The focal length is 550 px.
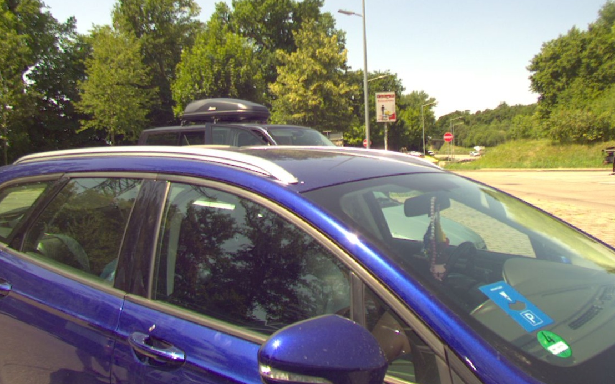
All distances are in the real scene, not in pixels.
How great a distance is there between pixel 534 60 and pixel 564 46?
2912 millimetres

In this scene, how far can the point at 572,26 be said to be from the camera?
4803 cm

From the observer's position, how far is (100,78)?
30184 mm

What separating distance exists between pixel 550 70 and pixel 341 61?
30443mm

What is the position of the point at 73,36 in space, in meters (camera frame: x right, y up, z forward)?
(-18.34, 11.79, 41.68)

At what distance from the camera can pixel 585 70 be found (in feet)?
149

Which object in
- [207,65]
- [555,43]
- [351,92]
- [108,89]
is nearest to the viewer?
[351,92]

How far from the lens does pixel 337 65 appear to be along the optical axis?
2392 centimetres

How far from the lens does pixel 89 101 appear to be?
100 ft

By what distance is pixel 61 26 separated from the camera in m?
41.7

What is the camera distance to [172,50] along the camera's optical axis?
48786 mm

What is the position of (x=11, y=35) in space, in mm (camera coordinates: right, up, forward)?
(-15949, 8159, 28502)

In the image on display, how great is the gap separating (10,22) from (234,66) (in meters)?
13.2

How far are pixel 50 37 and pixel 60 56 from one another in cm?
315

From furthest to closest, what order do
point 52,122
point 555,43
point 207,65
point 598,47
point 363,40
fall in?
point 555,43 → point 598,47 → point 52,122 → point 207,65 → point 363,40

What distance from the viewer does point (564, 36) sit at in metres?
49.9

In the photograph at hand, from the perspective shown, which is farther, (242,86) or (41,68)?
(41,68)

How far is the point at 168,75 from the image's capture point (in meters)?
48.5

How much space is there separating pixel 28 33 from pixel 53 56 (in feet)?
11.8

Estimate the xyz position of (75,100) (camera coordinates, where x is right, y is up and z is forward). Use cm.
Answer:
(-1573, 603, 3648)

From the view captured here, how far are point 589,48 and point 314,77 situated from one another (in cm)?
3191

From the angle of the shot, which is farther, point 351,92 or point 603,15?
point 603,15

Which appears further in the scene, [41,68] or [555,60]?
[555,60]
